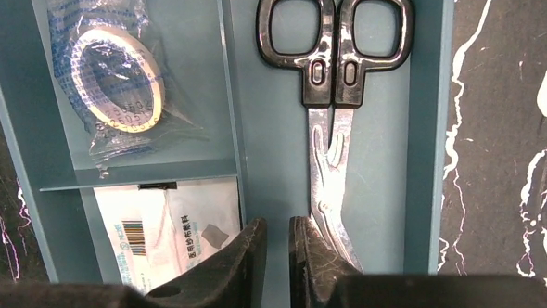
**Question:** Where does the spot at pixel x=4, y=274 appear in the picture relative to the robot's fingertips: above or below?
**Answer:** Below

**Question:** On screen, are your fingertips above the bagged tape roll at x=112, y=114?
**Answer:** No

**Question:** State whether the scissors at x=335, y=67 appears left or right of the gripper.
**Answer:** Right

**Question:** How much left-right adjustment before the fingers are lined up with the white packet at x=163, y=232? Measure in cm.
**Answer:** Left by 5.1 cm

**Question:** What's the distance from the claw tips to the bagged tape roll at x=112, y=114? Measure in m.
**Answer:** 0.075 m

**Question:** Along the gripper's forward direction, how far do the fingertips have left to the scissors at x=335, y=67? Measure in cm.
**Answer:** 4.7 cm

